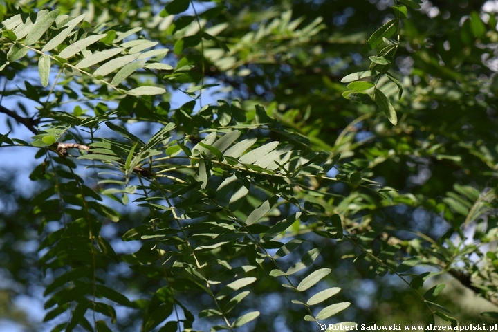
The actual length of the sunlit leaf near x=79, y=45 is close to 2.8 cm.
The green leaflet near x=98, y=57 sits 41.1 cm from the camera.
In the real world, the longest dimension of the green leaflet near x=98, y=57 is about 2.8 cm.
